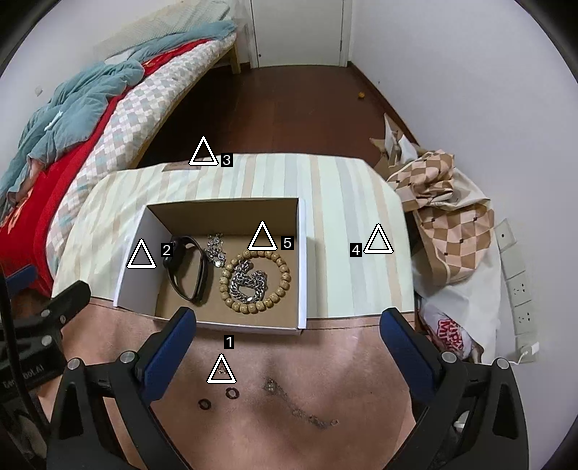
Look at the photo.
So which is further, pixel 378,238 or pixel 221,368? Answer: Pixel 378,238.
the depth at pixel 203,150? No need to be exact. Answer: 1025 millimeters.
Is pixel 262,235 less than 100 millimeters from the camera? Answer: No.
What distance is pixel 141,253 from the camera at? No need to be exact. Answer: 204 millimeters.
